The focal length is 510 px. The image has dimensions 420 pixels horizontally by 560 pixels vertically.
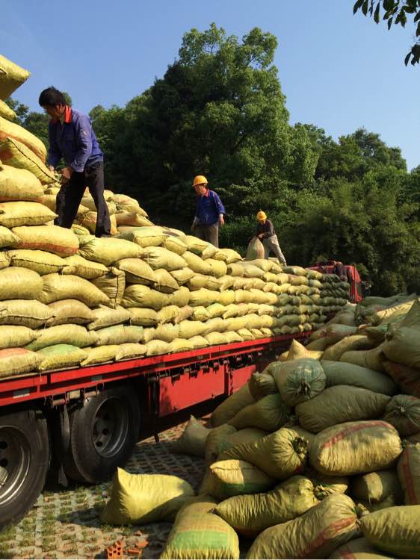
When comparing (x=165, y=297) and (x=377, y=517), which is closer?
(x=377, y=517)

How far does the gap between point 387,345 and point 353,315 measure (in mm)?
4066

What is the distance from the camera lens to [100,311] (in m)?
4.00

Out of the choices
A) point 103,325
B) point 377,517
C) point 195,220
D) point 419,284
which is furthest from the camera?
point 419,284

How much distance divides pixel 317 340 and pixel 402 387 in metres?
2.78

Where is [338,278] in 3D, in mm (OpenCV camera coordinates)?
(2816, -41, 11094)

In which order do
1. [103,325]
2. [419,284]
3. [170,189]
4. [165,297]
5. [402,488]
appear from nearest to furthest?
1. [402,488]
2. [103,325]
3. [165,297]
4. [419,284]
5. [170,189]

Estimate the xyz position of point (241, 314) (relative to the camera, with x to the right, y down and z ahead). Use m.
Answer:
(0.40, 0.43, 6.34)

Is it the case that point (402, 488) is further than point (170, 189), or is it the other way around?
point (170, 189)

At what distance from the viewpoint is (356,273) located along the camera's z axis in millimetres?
12953

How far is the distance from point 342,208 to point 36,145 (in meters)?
18.8

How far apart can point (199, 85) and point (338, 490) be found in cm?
3172

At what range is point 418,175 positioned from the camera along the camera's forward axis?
104 ft

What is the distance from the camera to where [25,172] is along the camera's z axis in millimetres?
3840

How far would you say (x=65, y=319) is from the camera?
11.9ft

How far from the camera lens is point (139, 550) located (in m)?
3.03

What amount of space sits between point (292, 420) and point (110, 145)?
34.9m

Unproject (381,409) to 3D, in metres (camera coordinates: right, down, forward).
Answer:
(1.21, 0.92, 3.59)

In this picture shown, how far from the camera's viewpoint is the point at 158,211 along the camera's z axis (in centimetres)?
3131

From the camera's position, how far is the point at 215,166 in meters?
30.8

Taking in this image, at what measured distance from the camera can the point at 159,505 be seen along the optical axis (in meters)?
3.38

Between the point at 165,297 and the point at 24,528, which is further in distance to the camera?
the point at 165,297

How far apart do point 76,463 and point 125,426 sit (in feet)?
2.19
